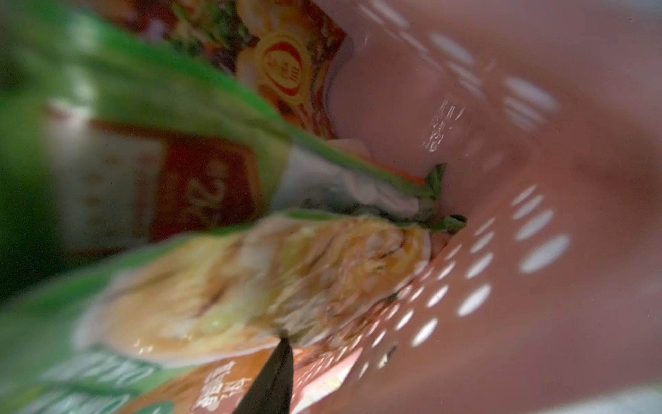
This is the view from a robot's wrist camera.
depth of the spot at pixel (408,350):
10.8 centimeters.
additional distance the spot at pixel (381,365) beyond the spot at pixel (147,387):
3.5 centimeters.
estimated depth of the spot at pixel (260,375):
7.2 centimeters.
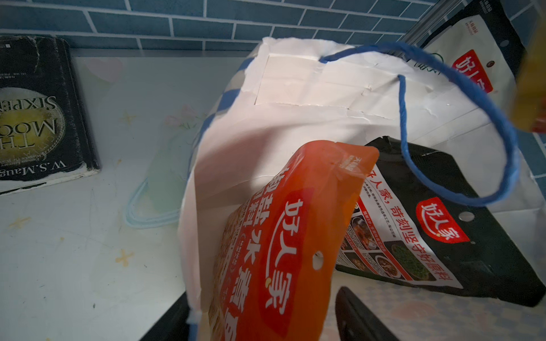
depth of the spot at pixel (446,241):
16.0 centimeters.
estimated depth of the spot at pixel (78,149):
27.5 centimeters.
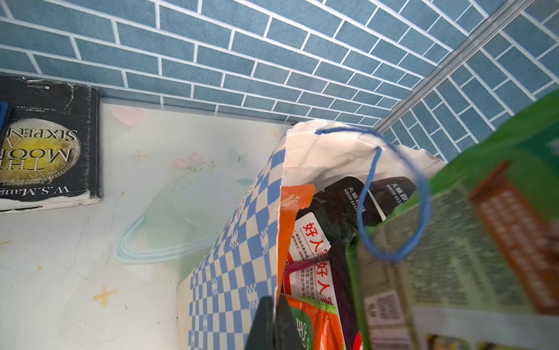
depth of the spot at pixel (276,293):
8.2 centimeters.
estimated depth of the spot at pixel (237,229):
12.4 centimeters.
